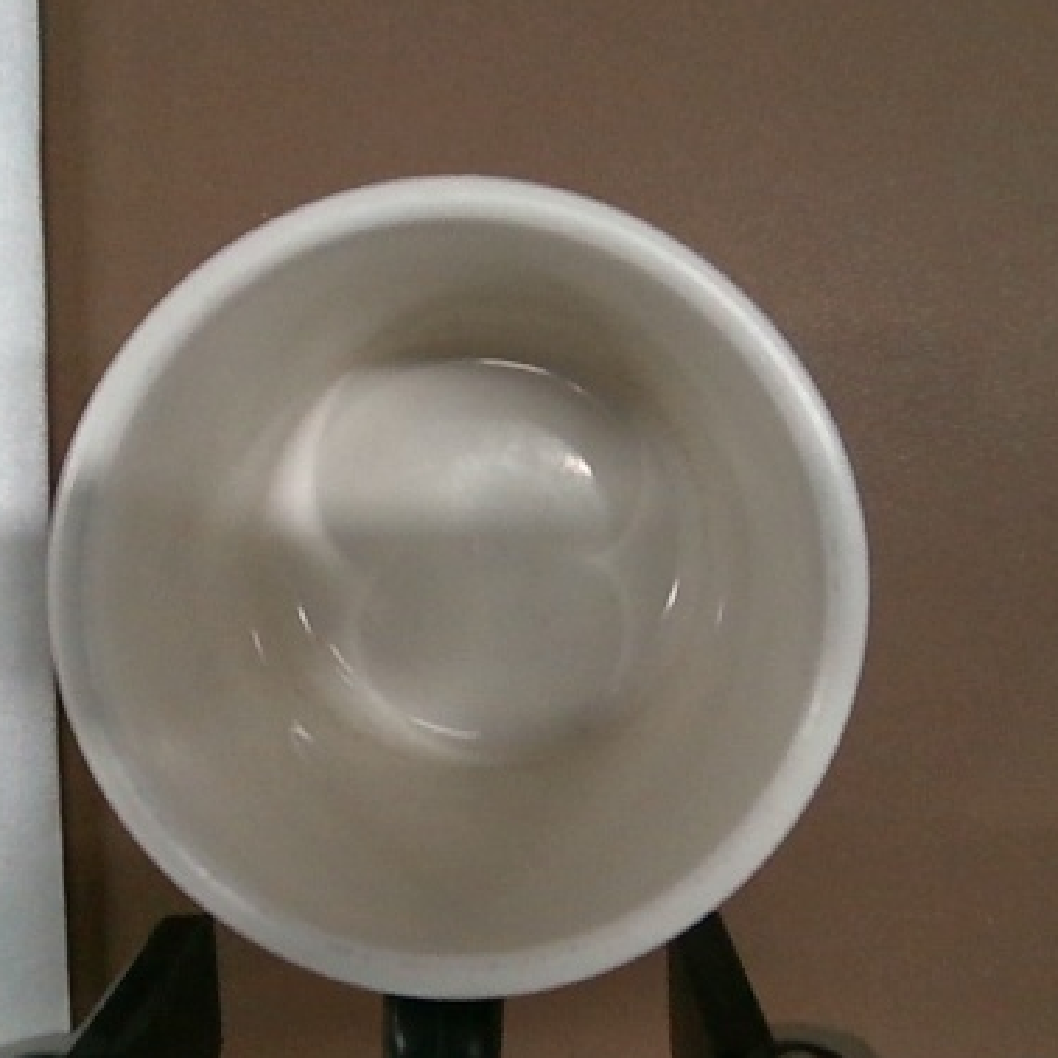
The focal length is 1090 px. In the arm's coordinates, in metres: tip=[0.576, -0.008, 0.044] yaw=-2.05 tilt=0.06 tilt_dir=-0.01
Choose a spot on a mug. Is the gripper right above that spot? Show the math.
Mug: pixel (452, 583)
Where the gripper would land: (462, 845)
Gap right in the image ≈ -0.001 m
Gap up in the image ≈ 0.051 m
Image right, in the arm's axes = (cos(yaw), sin(yaw)) = (cos(-2.05), sin(-2.05)) = (-0.461, -0.887)
Image up, in the arm's axes = (-sin(yaw), cos(yaw)) = (0.887, -0.461)
Move = gap right · image right + gap up · image up = -0.001 · (-0.461, -0.887) + 0.051 · (0.887, -0.461) = (0.046, -0.023) m
New position = tip + move = (0.576, -0.008) + (0.046, -0.023) = (0.622, -0.031) m
Distance to move = √(0.046² + (-0.023)²) = 0.051 m
Lined up (within 0.02 m)? 0.051 ≥ 0.02, so no
